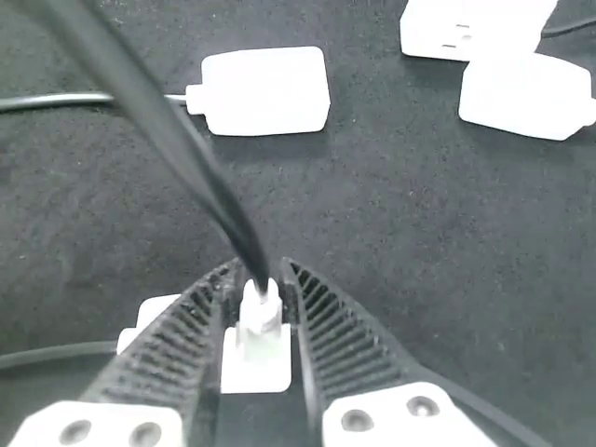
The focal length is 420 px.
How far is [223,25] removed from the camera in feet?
0.622

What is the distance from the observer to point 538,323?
0.166 meters

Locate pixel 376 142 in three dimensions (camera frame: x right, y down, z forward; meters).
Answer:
(0.036, -0.032, 0.181)

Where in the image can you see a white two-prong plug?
[252, 346]

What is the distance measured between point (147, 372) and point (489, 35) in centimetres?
17.6

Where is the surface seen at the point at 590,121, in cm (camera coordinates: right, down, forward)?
(12.4, -4.0, 17.7)

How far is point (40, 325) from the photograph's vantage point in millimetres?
152

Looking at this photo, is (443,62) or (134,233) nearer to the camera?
(134,233)

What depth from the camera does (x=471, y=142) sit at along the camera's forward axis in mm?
184

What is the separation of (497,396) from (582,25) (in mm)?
178

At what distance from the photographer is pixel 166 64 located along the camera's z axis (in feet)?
0.598

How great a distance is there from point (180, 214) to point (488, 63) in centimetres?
14.0

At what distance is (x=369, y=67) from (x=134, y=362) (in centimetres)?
15.6

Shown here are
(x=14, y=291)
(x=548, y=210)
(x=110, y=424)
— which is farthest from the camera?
(x=548, y=210)

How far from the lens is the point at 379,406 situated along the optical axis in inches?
3.04

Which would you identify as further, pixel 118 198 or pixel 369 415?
pixel 118 198

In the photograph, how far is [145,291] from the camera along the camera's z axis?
0.158 meters

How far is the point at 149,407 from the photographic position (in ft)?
0.252
